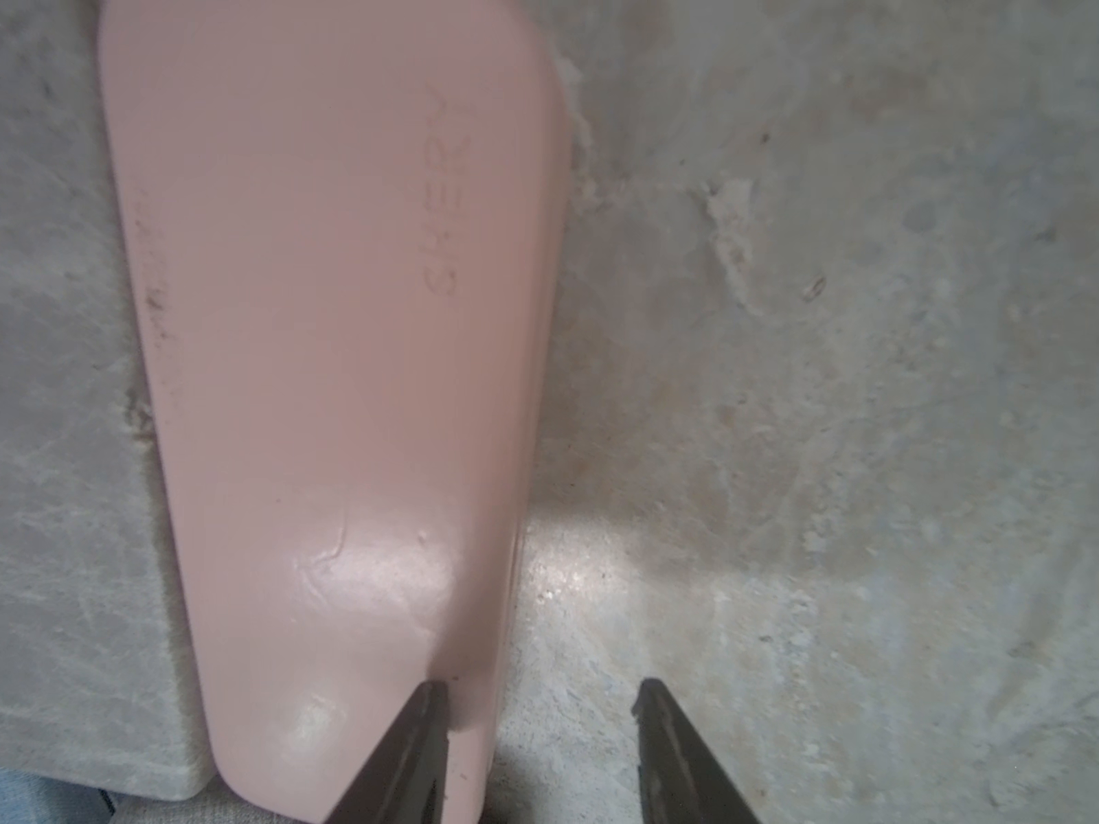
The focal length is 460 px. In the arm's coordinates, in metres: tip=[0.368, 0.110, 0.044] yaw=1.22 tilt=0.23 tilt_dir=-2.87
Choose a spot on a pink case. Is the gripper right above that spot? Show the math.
Pink case: pixel (340, 141)
Where the gripper would land: (557, 607)
Gap right in the picture ~ -0.032 m
Gap up in the picture ~ 0.095 m
Picture right, in the arm's axes = (cos(yaw), sin(yaw)) = (cos(1.22), sin(1.22)) = (0.344, 0.939)
Picture up, in the arm's axes = (-sin(yaw), cos(yaw)) = (-0.939, 0.344)
Move = gap right * picture right + gap up * picture up = -0.032 * (0.344, 0.939) + 0.095 * (-0.939, 0.344) = (-0.100, 0.003) m
Goal = tip + move = (0.368, 0.110) + (-0.100, 0.003) = (0.268, 0.113) m
Length of the move = sqrt((-0.100)**2 + 0.003**2) = 0.100 m
Lined up (within 0.02 m)? 0.100 >= 0.02, so no
